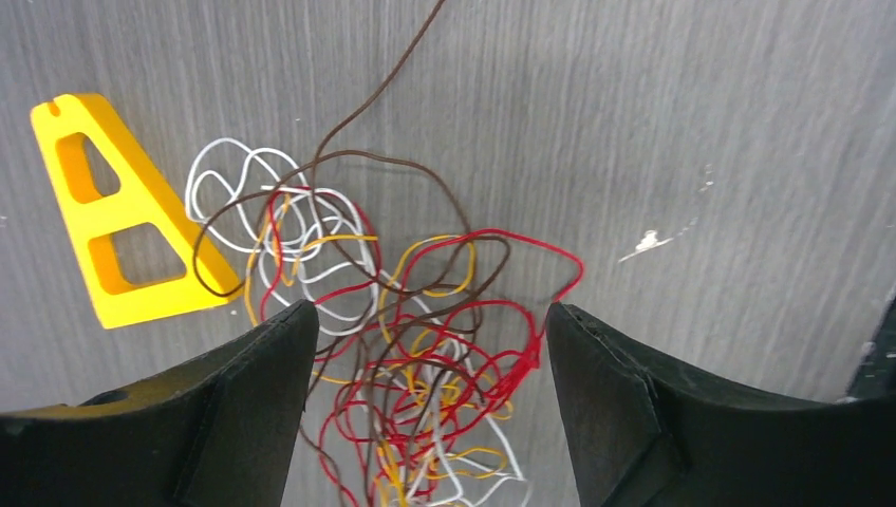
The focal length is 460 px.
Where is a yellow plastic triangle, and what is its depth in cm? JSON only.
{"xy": [79, 116], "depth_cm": 22.6}
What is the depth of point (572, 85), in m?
0.187
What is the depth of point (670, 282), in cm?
20.7
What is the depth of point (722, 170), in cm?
18.6
